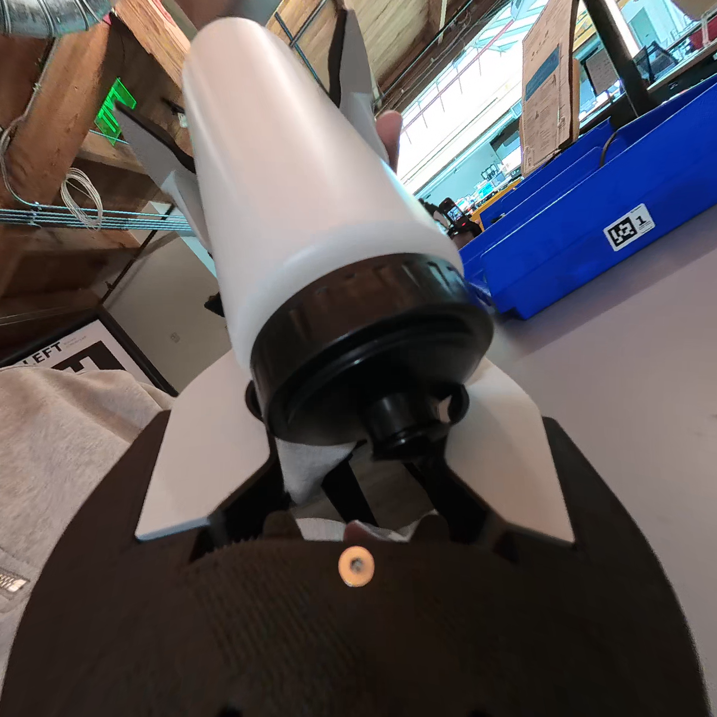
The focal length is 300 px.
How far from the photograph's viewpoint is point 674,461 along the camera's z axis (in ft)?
0.48

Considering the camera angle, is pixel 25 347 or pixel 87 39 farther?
pixel 87 39

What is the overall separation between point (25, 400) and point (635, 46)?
6.84 meters

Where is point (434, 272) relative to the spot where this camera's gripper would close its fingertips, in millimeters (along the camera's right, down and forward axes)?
(18, -13, -76)

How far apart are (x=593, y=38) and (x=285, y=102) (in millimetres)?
6630

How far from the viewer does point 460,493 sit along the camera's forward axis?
0.07m

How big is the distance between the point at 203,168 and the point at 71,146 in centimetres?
310.0

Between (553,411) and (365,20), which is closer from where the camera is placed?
(553,411)

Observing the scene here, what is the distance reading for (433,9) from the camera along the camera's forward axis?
431.5 cm

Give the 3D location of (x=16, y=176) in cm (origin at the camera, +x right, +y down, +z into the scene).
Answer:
(-237.5, -126.5, 209.0)

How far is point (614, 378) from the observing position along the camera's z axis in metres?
0.21

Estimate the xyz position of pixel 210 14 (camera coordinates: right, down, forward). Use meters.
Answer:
(-0.857, -1.988, 1.740)

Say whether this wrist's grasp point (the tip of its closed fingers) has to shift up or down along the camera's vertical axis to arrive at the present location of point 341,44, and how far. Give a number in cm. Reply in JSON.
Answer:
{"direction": "up", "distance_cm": 13.6}

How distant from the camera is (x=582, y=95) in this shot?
3648 millimetres

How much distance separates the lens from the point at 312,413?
0.240 feet

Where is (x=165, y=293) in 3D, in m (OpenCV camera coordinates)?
(-2.748, -0.928, 4.286)

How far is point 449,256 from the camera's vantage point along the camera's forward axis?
0.254 feet

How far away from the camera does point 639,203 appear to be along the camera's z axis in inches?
12.24

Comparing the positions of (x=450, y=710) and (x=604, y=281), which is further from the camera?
(x=604, y=281)

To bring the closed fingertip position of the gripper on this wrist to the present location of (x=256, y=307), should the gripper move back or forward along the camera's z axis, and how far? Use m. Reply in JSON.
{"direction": "back", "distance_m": 0.074}

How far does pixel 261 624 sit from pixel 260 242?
0.243 feet

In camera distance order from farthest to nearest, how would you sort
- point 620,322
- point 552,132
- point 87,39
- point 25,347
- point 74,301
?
point 74,301, point 87,39, point 552,132, point 25,347, point 620,322

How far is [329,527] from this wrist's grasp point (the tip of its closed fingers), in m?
0.19

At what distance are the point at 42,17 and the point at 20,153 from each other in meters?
1.14

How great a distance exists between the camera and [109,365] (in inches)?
27.26

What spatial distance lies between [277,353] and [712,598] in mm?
170

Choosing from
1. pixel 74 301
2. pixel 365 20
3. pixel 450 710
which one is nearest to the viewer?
pixel 450 710
